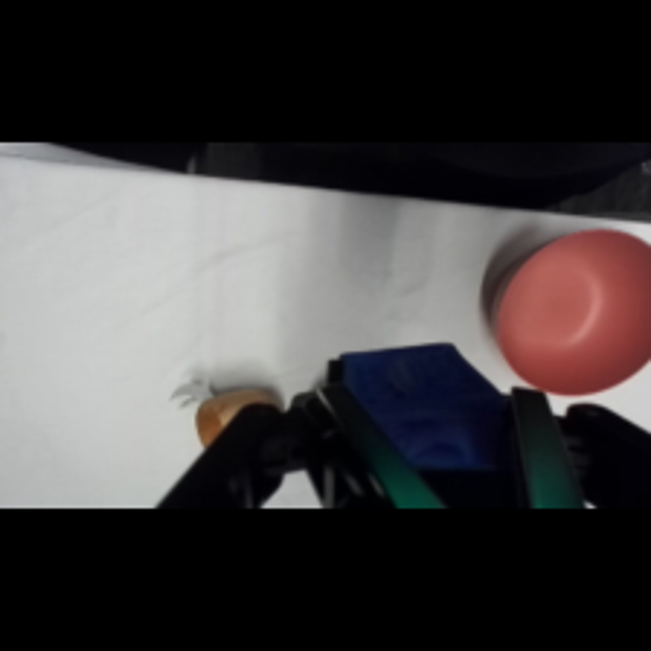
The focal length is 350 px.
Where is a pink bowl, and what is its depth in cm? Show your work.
Pixel: (573, 309)
Edge pixels: (569, 233), (569, 393)
Apparent size = 393 - 233 = 160 px
Real size: about 17.2 cm
Distance from the camera = focal length * real size / apparent size = 350 * 17.2 / 160 = 37.6 cm
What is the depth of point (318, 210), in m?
0.401
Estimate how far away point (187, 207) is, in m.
0.405
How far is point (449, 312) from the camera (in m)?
0.424
